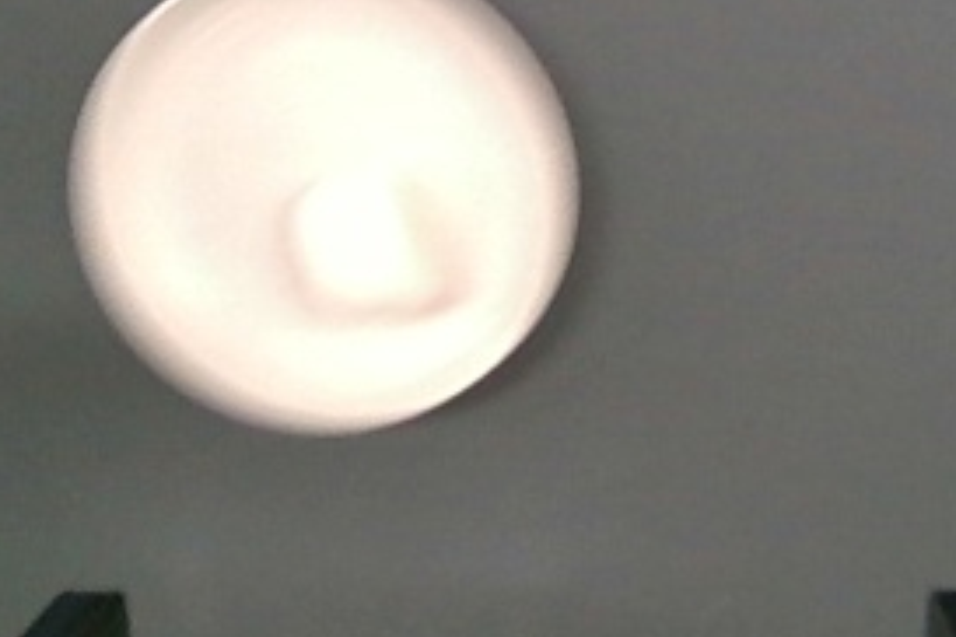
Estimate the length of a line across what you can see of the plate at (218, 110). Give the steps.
True size ≈ 19.5 cm
Edge pixels: (166, 4), (485, 376)
Size in pixels = √((485 - 166)² + (376 - 4)²) = 490 px
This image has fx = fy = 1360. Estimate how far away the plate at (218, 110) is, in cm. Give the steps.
Depth = focal length · true size / size in pixels = 1360 · 19.5 / 490 = 54.1 cm
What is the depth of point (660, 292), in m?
0.57
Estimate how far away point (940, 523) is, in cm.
58.9
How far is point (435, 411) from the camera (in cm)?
59.1
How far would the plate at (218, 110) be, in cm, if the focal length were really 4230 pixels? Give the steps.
Depth = focal length · true size / size in pixels = 4230 · 19.5 / 490 = 168.3 cm
